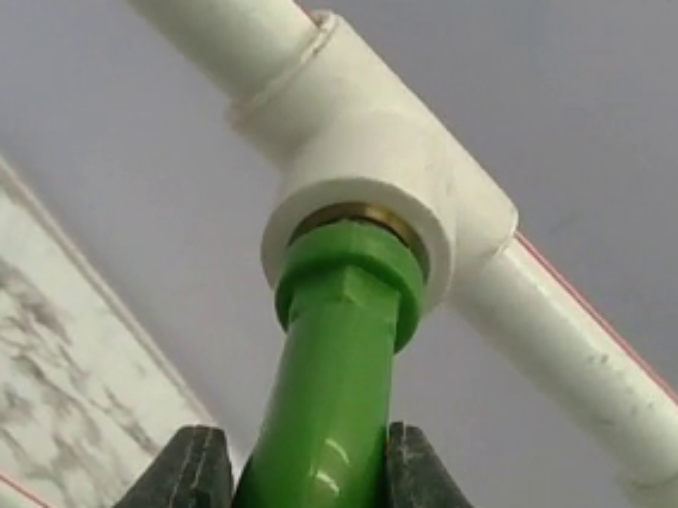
> Guess how far the surface at 99,480 is from the lens. (Unit: mm) Digits only.
629
> Guess how far the white tee fitting at 385,189 is from the lens. (Unit: mm) Digits only.
179
> Guess how far the surface at 134,113 is from the lens. (Unit: mm) Digits only.
745
> Guess how far the bright green faucet at 325,442 is from the lens. (Unit: mm) Digits only.
131
> Guess how far the surface at 3,404 is from the lens. (Unit: mm) Digits only.
607
> Guess how far the surface at 528,311 is from the lens. (Unit: mm) Digits only.
214
> Is the surface at 134,308 more distant from the camera than 1200 mm? Return a boolean.
false
